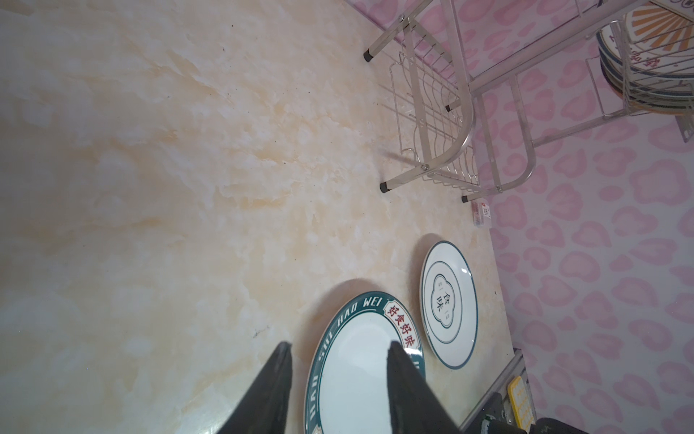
I need the depth offset of the dark-teal lettered plate at pixel (x=360, y=375) relative to the surface at (x=287, y=362), please. Report lengths in mm. approximately 213mm
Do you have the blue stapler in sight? no
Give a pixel on a white emblem plate, and its distance along the optical axis in mm. (x=448, y=304), 456mm
